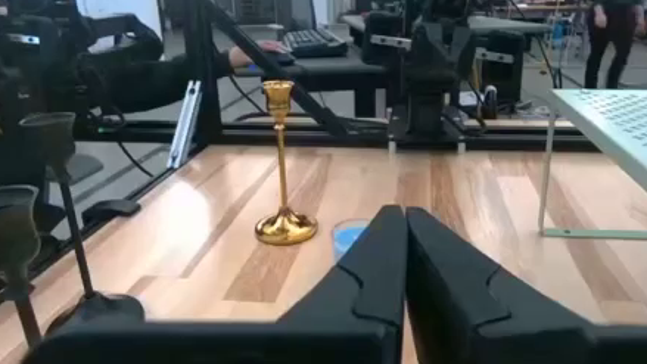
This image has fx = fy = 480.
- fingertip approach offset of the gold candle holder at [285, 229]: 34 centimetres
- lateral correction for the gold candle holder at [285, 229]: Left
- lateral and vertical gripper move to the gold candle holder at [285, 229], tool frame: Left: 9 centimetres, down: 20 centimetres
